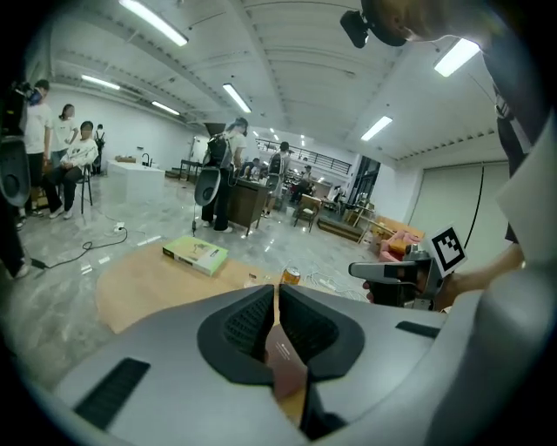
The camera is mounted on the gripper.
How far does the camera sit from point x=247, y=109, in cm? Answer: 298.6 cm
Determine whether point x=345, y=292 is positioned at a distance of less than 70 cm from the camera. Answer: no
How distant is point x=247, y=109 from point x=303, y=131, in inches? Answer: 76.5 in
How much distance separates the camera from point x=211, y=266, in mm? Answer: 465 mm
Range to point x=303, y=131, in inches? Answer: 153.9 in
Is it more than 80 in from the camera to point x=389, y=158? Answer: yes
